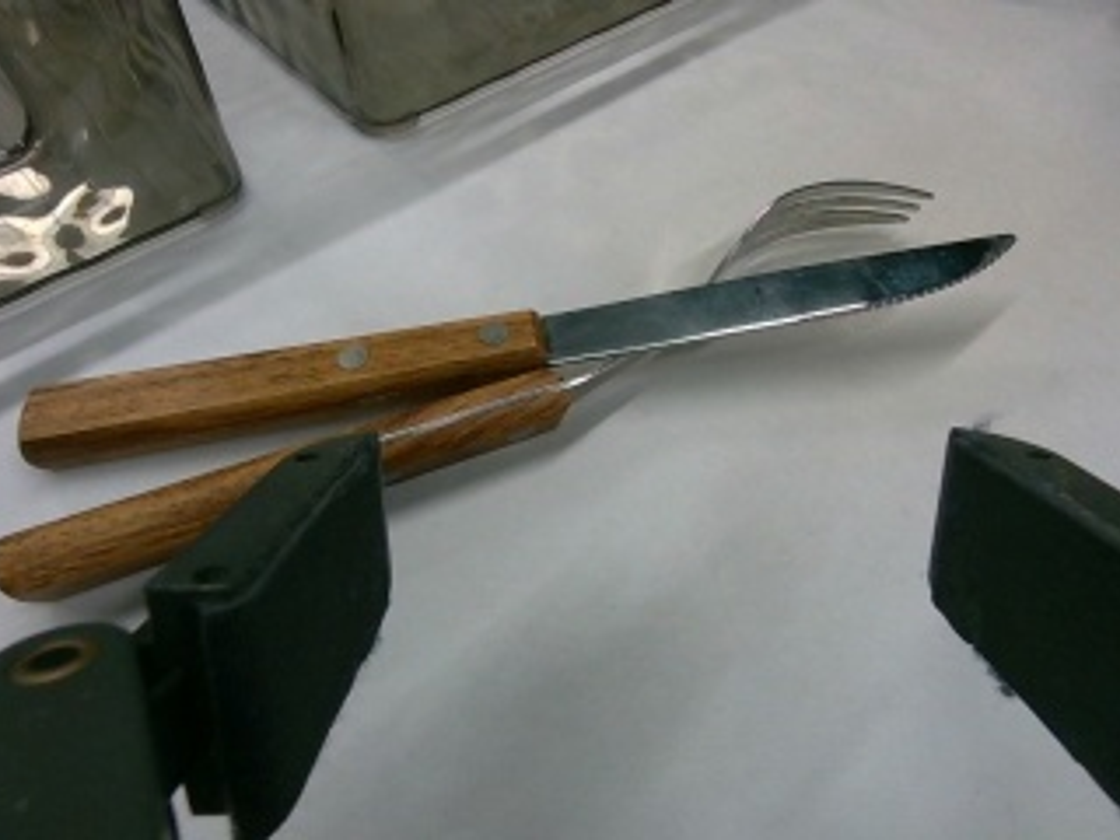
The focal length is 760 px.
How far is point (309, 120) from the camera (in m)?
0.206
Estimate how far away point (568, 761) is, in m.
0.122
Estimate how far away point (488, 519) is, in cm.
14.5
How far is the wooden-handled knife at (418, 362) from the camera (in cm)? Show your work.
True span ≈ 19.9 cm
Edge pixels: (17, 433), (996, 260)
Span in pixels = √((996 - 17)² + (433 - 260)²) = 994 px
Distance = focal length × true span / span in pixels = 760 × 19.9 / 994 = 15.2 cm
